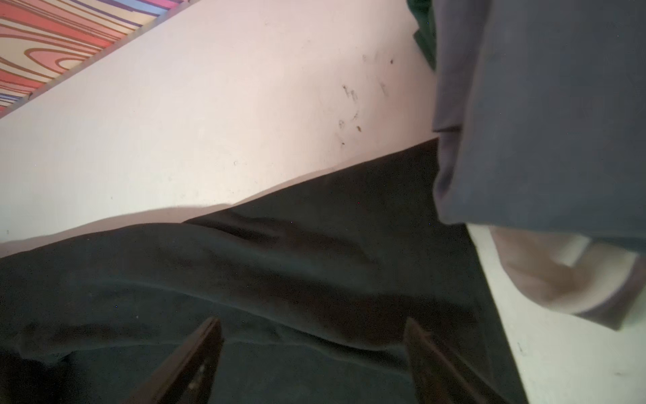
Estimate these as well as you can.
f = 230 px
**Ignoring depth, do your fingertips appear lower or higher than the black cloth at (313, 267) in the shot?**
In the shot, the fingertips appear lower than the black cloth at (313, 267).

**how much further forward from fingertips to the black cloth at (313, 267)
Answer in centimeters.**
About 7.0 cm along the axis.

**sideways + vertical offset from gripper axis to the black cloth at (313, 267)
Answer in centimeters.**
It's 0.3 cm to the right and 3.1 cm down.

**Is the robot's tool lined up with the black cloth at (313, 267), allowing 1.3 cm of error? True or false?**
False

